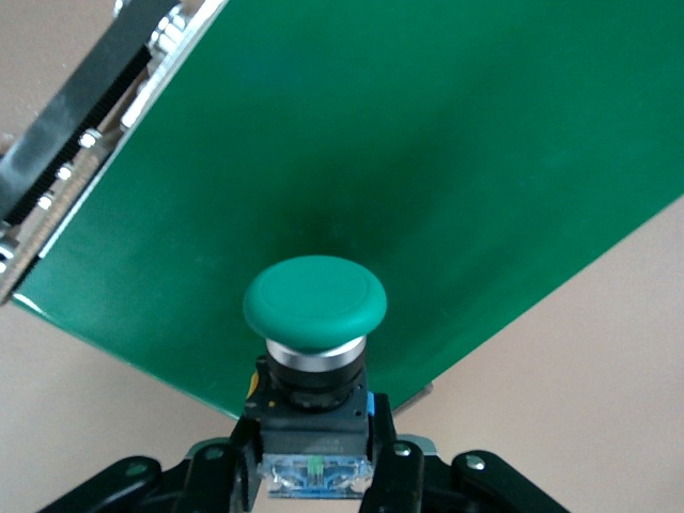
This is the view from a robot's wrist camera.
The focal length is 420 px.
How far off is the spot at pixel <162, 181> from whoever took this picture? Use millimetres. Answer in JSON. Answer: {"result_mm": 129}
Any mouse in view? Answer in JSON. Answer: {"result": false}
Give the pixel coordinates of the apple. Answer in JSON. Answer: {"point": null}
